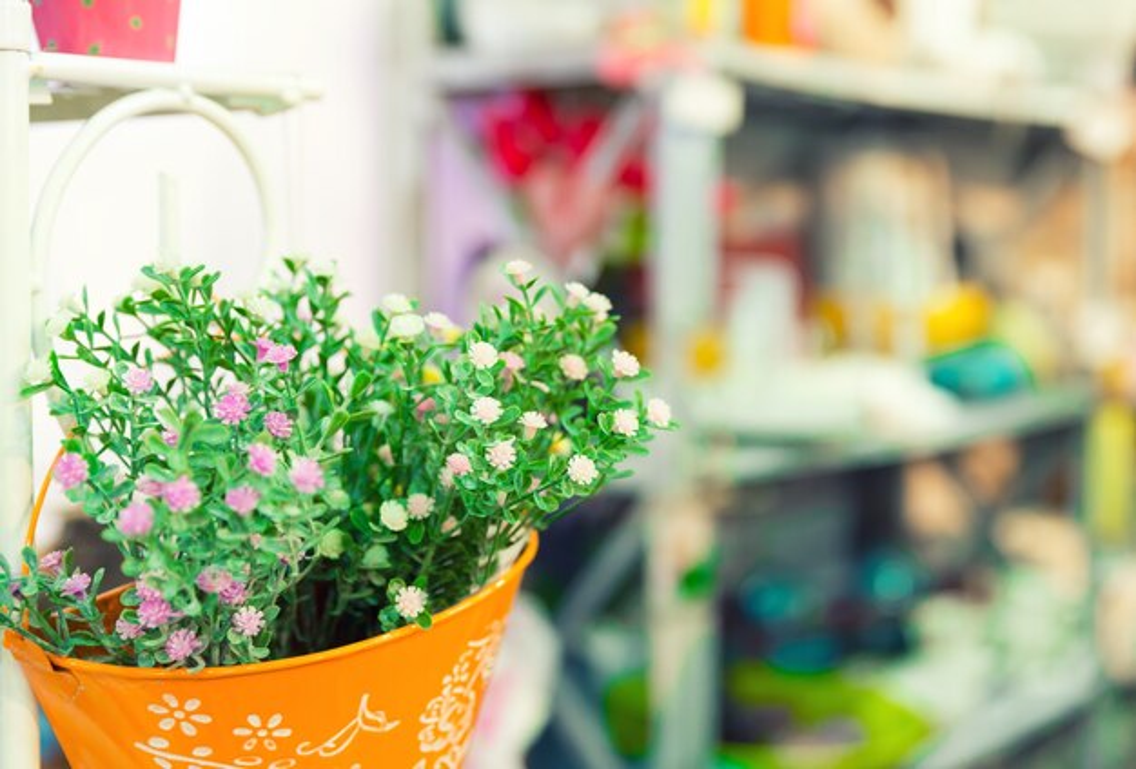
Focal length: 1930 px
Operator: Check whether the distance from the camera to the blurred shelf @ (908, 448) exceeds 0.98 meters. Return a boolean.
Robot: true
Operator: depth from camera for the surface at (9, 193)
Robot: The camera's distance to the surface at (9, 193) comes out to 1.34 meters.
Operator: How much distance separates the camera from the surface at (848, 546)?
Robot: The range from the camera to the surface at (848, 546) is 2.83 meters.
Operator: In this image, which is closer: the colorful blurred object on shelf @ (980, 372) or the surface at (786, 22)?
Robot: Of the colorful blurred object on shelf @ (980, 372) and the surface at (786, 22), the one in front from the camera's view is the surface at (786, 22).
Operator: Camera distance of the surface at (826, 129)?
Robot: The camera's distance to the surface at (826, 129) comes out to 2.67 meters.
